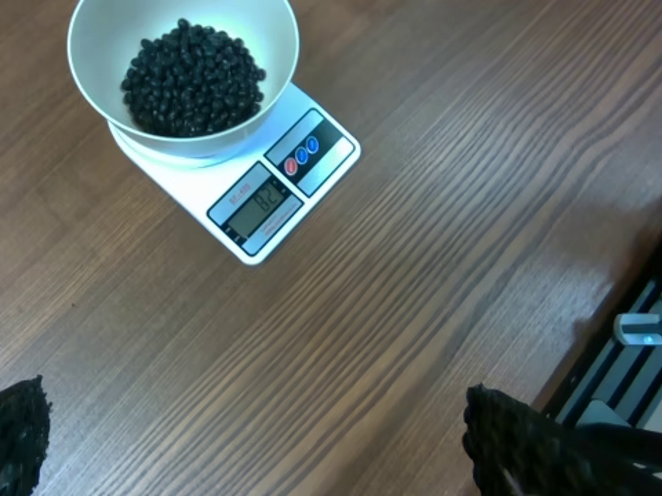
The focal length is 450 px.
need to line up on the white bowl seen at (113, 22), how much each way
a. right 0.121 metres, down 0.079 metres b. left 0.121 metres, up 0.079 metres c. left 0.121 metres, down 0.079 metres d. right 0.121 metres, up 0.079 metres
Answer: b
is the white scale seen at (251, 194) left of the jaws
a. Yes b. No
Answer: a
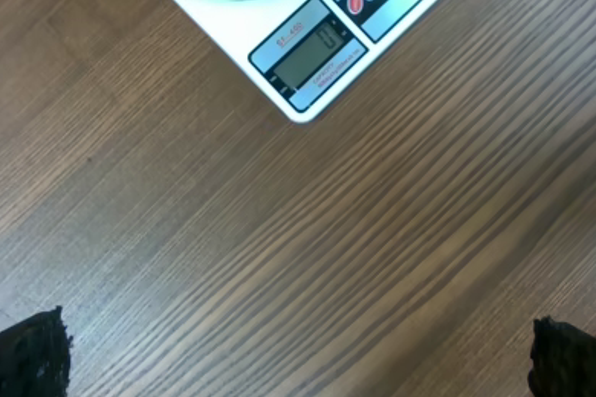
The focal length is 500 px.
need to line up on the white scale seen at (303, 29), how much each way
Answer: Left 0.005 metres, up 0.006 metres
